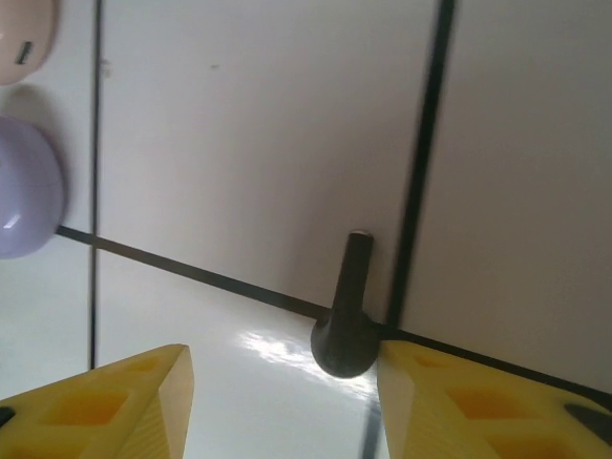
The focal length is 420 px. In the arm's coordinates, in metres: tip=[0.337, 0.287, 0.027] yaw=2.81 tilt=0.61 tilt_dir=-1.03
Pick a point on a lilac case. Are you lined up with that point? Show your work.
Lilac case: at (1, 174)
Spot straight below the gripper: (310, 342)
Offset right in the picture ≈ -0.092 m
Offset up in the picture ≈ 0.044 m
Picture right, in the arm's axes = (cos(yaw), sin(yaw)) = (cos(2.81), sin(2.81)) = (-0.946, 0.326)
Picture up, in the arm's axes = (-sin(yaw), cos(yaw)) = (-0.326, -0.946)
Move = offset right × picture right + offset up × picture up = -0.092 × (-0.946, 0.326) + 0.044 × (-0.326, -0.946) = (0.073, -0.072) m
Goal = tip + move = (0.337, 0.287) + (0.073, -0.072) = (0.410, 0.215) m
Distance to move = √(0.073² + (-0.072)²) = 0.103 m
Lined up (within 0.02 m)? 0.103 ≥ 0.02, so no
